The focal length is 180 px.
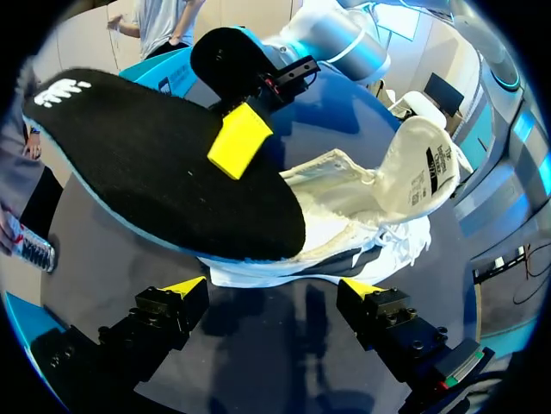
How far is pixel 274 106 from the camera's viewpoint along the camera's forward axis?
5.67 inches

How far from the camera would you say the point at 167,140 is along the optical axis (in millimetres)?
67

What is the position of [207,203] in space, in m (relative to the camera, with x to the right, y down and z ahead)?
(-0.028, -0.003, 0.075)

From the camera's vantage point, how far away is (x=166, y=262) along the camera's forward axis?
0.19 metres

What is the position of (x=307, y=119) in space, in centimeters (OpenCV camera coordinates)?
(7.2, -19.5, 34.9)

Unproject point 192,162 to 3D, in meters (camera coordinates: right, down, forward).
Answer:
(-0.037, -0.022, 0.075)

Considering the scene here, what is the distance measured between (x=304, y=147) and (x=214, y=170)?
24.5 cm

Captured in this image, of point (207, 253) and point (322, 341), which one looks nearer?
point (207, 253)

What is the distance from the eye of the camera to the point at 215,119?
0.319 ft

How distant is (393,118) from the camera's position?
42.0 centimetres

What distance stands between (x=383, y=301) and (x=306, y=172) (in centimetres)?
10.6

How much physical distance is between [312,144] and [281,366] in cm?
33.3

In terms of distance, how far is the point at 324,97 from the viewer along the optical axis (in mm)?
424

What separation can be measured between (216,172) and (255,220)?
0.03 m

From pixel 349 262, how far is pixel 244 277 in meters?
0.10

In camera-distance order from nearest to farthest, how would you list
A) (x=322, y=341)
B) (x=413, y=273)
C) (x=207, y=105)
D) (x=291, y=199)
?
(x=291, y=199) < (x=322, y=341) < (x=413, y=273) < (x=207, y=105)

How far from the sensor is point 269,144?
29.8cm

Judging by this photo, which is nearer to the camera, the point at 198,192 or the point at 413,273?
the point at 198,192

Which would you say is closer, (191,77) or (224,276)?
(224,276)

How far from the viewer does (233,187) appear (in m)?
0.09

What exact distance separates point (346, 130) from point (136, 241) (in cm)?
43.1

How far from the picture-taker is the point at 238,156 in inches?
3.68

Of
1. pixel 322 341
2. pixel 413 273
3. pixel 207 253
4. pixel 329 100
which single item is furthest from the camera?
pixel 329 100
